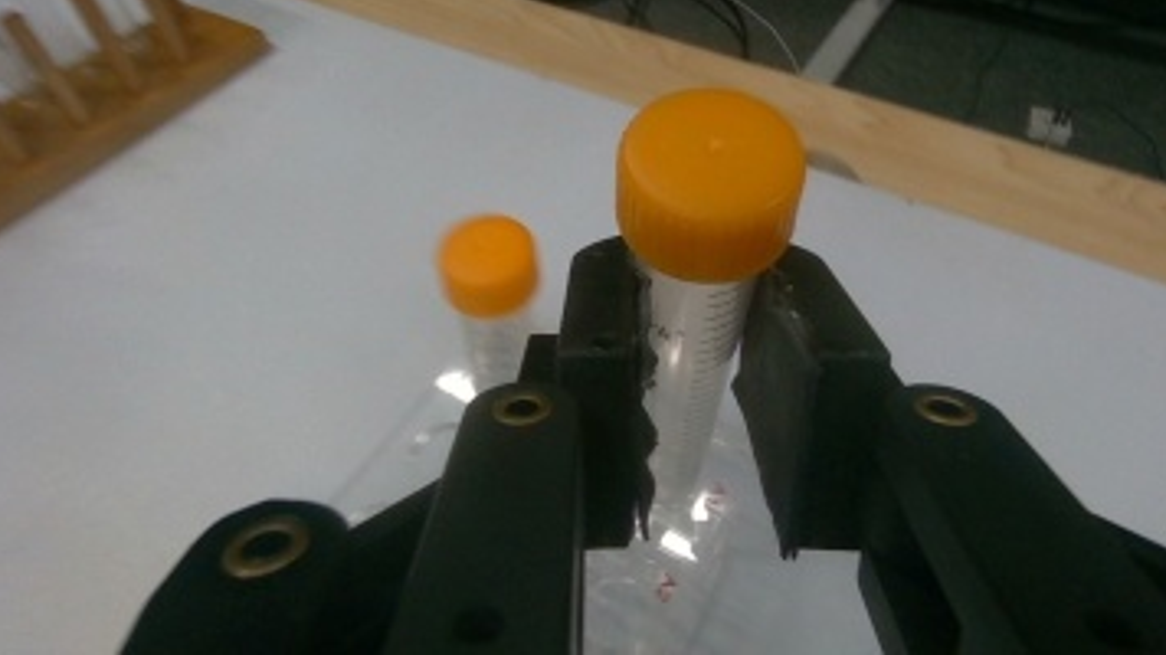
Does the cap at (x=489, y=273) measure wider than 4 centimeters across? no
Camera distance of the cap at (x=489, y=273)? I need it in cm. 14.4
